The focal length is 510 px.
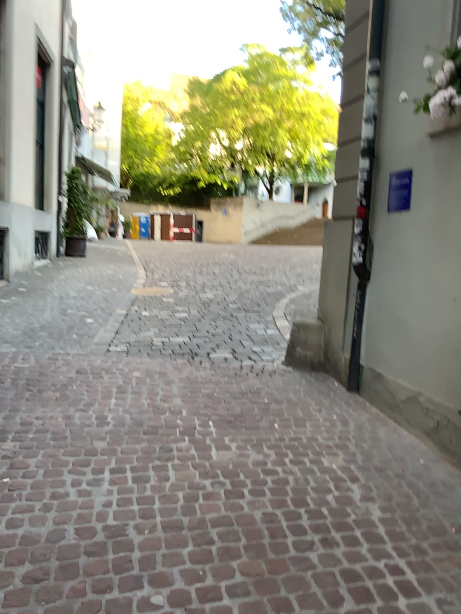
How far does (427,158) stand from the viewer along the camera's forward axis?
326cm

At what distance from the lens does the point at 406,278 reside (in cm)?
348

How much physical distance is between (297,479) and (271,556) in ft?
2.16

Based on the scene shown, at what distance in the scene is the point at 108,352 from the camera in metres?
4.81

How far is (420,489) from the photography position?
8.85ft

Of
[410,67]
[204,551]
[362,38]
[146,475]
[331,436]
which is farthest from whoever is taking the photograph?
[362,38]

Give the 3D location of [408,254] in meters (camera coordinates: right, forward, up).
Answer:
(1.21, 3.46, 0.31)

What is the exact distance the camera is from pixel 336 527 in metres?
2.31

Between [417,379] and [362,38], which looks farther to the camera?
[362,38]

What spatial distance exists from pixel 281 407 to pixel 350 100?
8.54ft

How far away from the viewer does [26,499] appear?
243 centimetres

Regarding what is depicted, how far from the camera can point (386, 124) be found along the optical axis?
148 inches

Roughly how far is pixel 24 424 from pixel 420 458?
8.07 feet

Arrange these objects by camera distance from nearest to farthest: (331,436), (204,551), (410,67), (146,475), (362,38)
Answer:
(204,551)
(146,475)
(331,436)
(410,67)
(362,38)

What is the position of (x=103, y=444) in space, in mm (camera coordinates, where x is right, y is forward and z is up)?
(-746, 3010, -848)

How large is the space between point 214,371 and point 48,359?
1494mm

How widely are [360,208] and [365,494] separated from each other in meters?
2.29

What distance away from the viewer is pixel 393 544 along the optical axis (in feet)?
7.27

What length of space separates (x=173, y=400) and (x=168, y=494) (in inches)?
50.0

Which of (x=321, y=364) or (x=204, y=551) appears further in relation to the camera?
(x=321, y=364)

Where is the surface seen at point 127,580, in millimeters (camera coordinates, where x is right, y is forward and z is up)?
(-387, 1926, -1060)

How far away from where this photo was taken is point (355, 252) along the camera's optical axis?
13.4 ft
